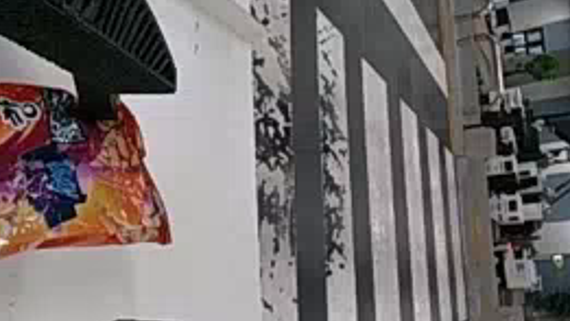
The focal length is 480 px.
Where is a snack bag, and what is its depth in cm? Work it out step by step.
Pixel: (53, 186)
Edges: (35, 87), (60, 245)
Size in pixels = √((60 - 35)² + (245 - 87)²) = 160 px
Real size ≈ 13.2 cm
Distance from the camera = focal length × real size / size in pixels = 480 × 13.2 / 160 = 39.6 cm
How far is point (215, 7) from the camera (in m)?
0.712
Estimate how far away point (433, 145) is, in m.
5.493
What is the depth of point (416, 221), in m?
4.481
